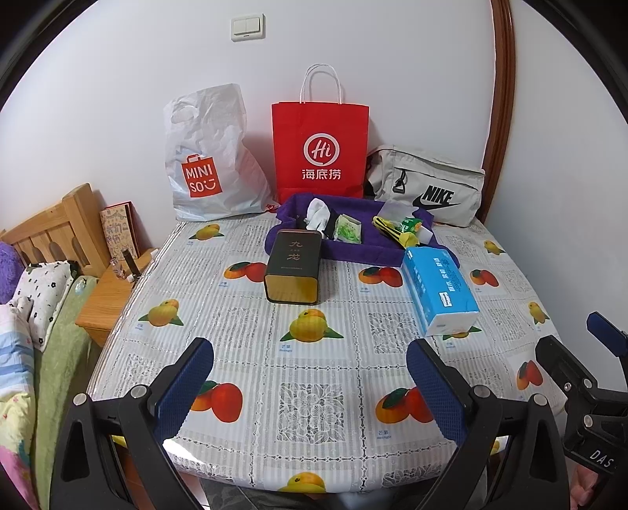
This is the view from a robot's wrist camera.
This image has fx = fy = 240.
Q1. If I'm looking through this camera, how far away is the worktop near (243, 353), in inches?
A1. 12.1

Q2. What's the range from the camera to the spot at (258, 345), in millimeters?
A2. 318

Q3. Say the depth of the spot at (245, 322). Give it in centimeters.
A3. 35.3

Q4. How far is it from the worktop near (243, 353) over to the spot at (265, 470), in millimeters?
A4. 161

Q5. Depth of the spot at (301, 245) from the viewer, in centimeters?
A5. 38.8

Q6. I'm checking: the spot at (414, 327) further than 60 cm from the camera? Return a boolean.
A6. False

